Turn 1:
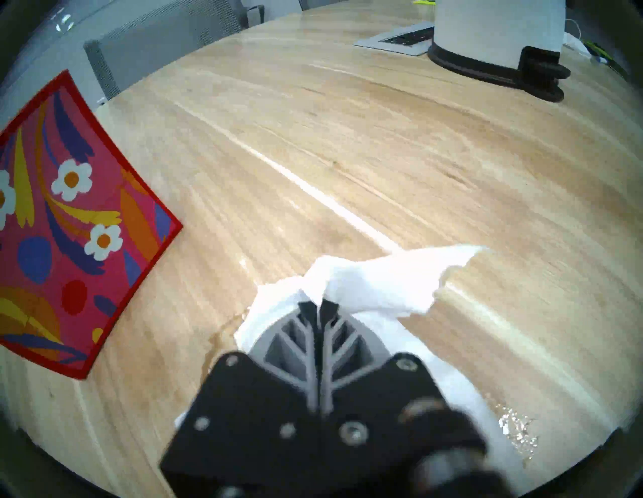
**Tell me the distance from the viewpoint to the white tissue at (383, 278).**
Close to 12.5 cm.

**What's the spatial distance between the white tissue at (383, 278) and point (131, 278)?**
Approximately 14.8 cm.

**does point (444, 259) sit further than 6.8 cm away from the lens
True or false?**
true

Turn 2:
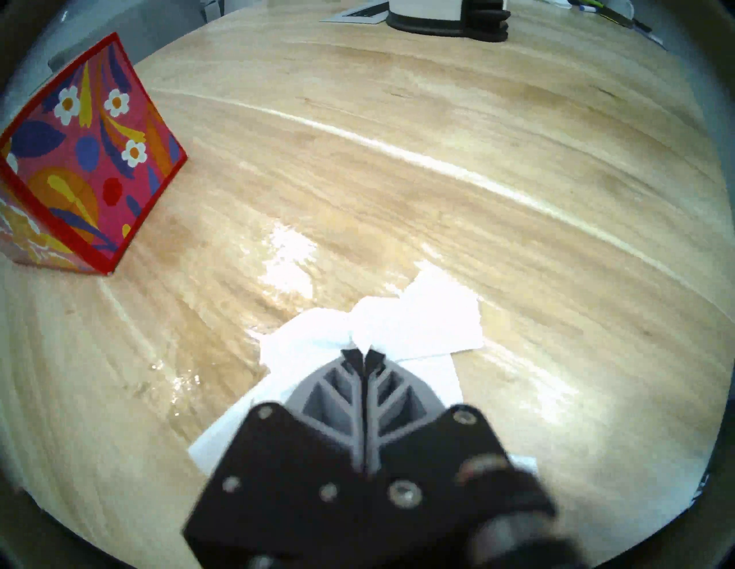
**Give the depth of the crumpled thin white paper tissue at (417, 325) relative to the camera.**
The depth is 12.6 cm.

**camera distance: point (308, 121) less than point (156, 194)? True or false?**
false

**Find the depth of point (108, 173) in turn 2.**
About 14.9 cm.

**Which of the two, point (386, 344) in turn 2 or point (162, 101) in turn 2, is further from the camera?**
Farther: point (162, 101) in turn 2

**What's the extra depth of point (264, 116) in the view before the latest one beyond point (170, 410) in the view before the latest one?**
14.0 cm, approximately.

